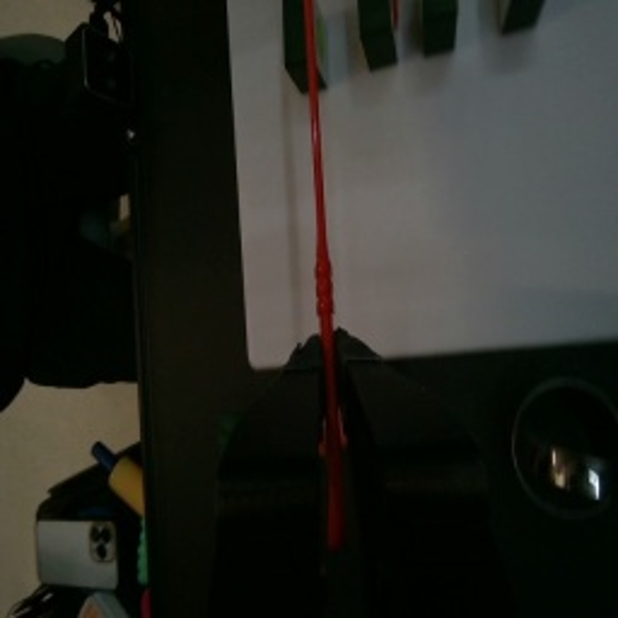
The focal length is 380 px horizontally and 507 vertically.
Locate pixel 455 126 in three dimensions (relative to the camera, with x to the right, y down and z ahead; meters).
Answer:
(0.097, -0.093, 0.254)

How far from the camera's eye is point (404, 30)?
10.42 inches

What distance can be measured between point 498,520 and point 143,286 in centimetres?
32.4

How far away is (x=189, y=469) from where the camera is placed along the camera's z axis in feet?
1.11

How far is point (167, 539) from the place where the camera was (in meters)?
0.35

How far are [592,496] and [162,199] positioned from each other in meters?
0.36

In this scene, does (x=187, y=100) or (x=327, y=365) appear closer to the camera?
(x=327, y=365)

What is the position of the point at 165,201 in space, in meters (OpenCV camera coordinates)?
(-0.133, -0.074, 0.342)

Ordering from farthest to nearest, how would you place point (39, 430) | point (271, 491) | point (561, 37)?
point (39, 430) > point (561, 37) > point (271, 491)

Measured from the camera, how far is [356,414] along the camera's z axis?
98 mm

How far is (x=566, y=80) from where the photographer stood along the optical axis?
231 mm

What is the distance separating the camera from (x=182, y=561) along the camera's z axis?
1.120 feet

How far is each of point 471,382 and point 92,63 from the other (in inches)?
14.28

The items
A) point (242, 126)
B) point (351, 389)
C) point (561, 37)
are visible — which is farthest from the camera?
point (242, 126)

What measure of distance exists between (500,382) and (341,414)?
0.554ft

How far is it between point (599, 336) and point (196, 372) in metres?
0.30

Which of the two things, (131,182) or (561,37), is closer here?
(561,37)

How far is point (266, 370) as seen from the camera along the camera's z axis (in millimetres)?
307

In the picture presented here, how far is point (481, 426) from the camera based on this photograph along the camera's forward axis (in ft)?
0.83

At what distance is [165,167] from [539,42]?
0.977 ft

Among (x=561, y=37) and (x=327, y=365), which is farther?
(x=561, y=37)

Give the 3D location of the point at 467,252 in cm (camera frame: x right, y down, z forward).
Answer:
(10.4, -2.9, 25.2)

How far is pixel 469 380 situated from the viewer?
25.4cm
